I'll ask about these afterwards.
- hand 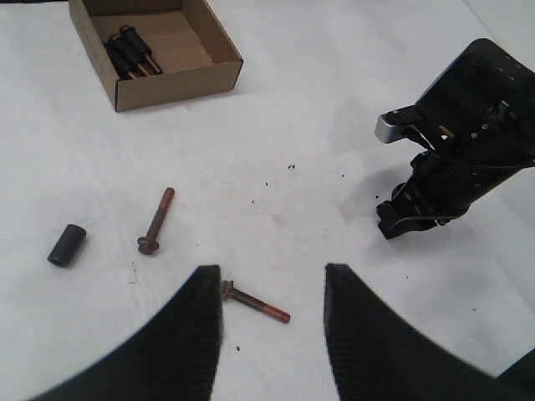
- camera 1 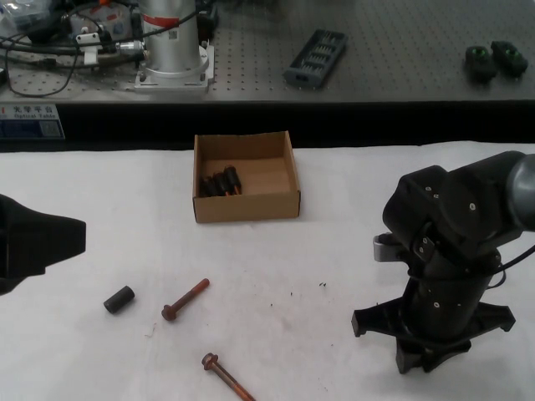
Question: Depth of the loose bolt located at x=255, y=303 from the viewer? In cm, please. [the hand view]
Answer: Approx. 39.0 centimeters.

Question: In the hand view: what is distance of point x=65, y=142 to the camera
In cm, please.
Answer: Approx. 41.9 centimeters.

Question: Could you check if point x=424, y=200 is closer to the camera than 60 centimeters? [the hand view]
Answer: Yes.

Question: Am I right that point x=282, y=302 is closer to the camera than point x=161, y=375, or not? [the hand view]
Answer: No.

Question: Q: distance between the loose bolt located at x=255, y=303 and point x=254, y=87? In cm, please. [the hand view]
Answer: Approx. 28.8 centimeters.

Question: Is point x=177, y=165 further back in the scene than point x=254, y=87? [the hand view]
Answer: No.

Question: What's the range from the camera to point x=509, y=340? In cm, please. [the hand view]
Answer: Approx. 47.5 centimeters.

